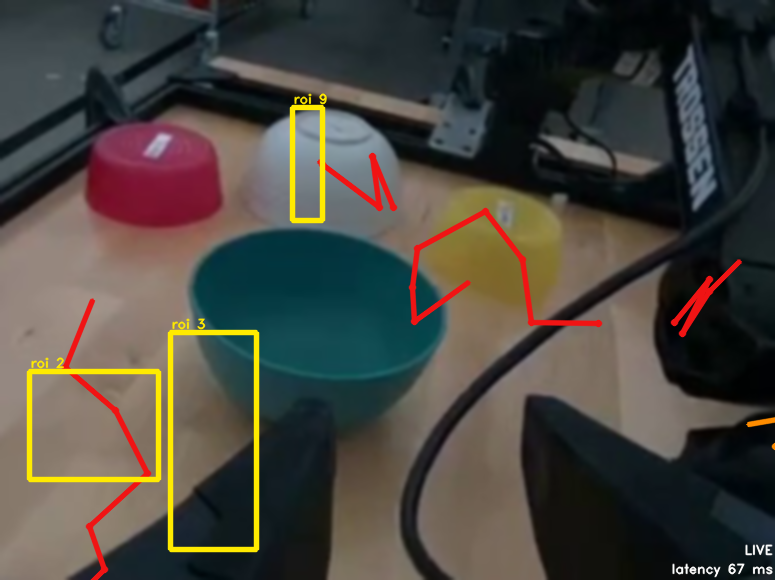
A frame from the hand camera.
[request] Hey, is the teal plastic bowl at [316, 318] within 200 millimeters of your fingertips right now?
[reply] No
